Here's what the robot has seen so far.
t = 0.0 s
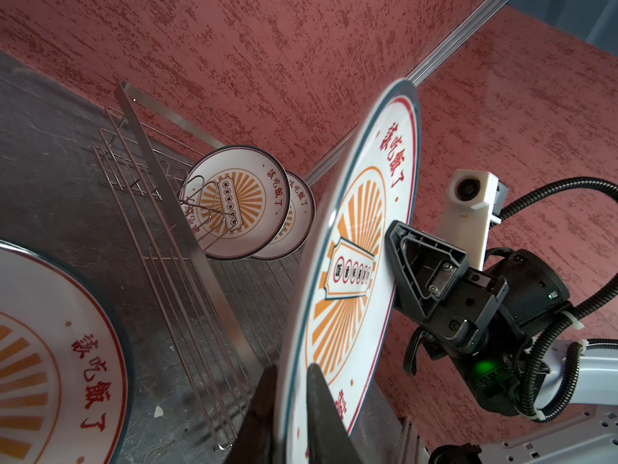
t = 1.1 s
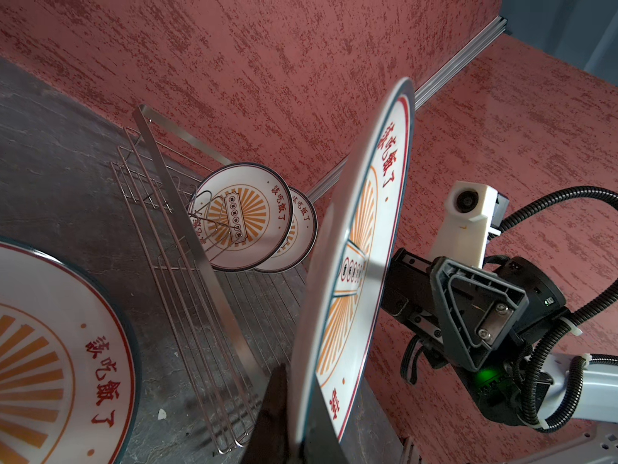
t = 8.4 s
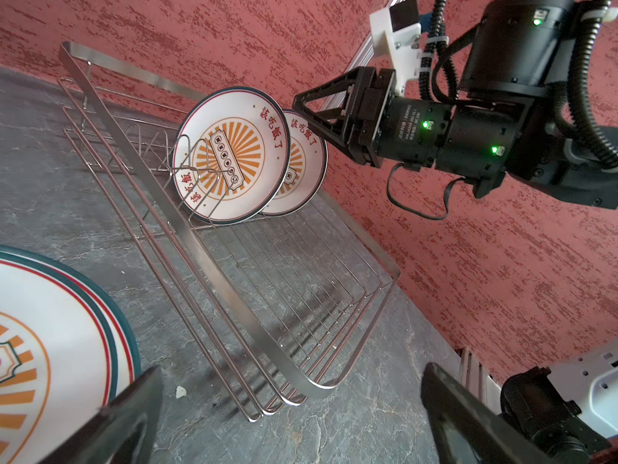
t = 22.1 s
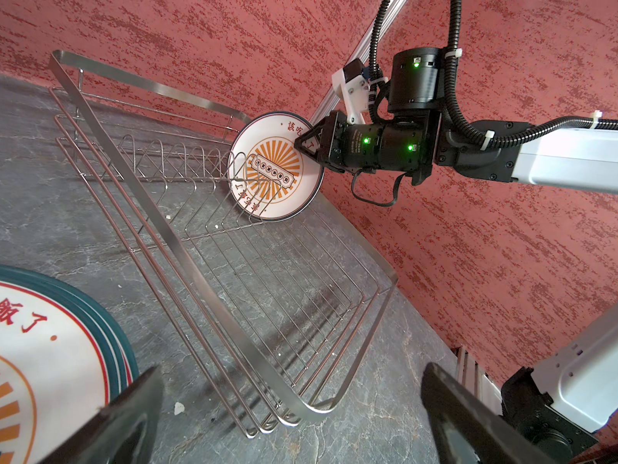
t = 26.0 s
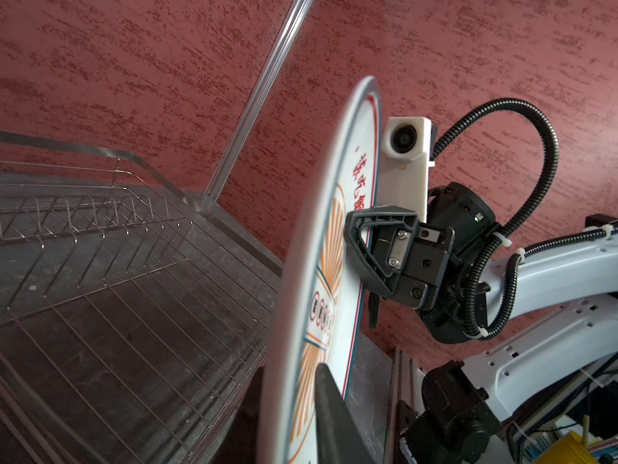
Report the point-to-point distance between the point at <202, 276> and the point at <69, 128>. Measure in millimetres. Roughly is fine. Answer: 360
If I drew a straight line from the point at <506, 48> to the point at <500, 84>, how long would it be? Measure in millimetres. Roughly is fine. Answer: 72
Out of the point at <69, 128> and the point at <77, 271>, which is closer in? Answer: point at <77, 271>
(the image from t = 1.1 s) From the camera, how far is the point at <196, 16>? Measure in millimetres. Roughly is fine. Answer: 436
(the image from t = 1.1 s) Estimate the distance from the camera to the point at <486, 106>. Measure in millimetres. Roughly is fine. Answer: 834
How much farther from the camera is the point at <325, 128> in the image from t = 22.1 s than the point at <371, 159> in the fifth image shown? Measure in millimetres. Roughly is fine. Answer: 203
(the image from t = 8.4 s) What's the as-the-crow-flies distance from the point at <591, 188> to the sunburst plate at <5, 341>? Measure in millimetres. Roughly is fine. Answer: 413
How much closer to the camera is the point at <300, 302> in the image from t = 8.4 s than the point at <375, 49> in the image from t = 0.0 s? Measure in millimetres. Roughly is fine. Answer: 321
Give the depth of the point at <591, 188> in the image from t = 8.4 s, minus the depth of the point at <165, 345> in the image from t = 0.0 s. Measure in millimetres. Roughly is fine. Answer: -61
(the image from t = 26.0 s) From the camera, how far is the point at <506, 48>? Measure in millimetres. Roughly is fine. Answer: 612
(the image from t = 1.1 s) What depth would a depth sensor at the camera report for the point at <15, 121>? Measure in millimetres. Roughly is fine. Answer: 289
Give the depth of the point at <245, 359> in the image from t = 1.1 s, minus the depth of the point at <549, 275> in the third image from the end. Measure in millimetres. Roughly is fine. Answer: -400
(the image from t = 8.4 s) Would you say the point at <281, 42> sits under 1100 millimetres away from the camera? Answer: Yep.
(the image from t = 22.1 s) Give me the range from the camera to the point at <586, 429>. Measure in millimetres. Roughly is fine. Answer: 312
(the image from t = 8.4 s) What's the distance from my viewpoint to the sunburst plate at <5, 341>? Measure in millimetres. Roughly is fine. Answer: 150
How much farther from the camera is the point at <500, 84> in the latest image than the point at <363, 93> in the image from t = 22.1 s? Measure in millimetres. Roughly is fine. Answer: 236
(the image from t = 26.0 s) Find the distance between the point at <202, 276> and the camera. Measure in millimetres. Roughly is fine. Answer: 475
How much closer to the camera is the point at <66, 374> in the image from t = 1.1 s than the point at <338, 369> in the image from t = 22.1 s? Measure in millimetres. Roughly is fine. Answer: 182
